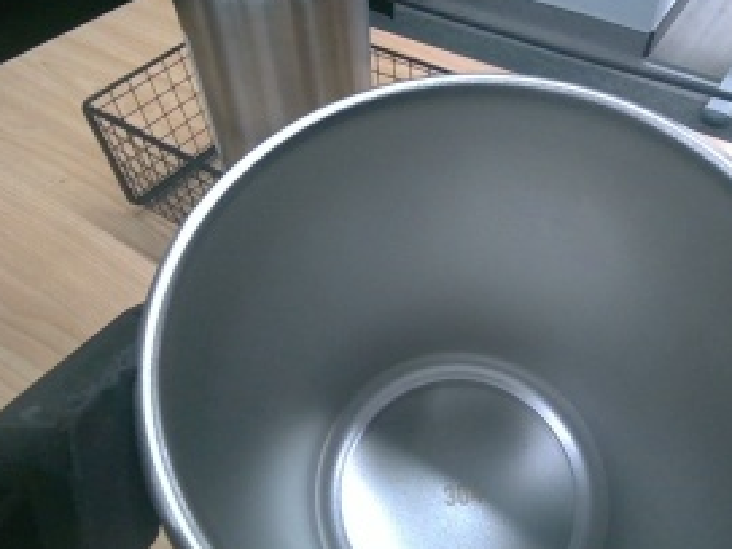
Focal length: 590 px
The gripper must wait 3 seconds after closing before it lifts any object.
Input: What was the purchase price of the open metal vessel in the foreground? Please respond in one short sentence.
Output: The price cannot be determined from the photo.
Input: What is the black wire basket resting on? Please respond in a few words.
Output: A light wooden surface
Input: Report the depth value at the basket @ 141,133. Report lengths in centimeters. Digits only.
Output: 31.4
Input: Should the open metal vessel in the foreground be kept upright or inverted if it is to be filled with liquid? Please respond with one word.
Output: Upright
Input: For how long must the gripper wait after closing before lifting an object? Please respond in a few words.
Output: 3 seconds
